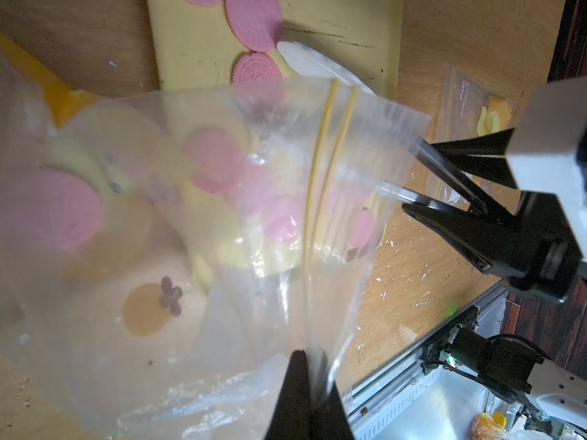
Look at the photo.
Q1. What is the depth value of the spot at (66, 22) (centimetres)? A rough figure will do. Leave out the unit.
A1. 14

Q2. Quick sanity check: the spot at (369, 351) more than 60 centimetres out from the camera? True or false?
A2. false

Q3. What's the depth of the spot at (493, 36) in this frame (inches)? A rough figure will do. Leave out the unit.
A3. 14

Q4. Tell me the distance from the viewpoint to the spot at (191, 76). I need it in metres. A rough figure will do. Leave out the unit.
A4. 0.17

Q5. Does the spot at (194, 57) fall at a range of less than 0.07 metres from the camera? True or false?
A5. false

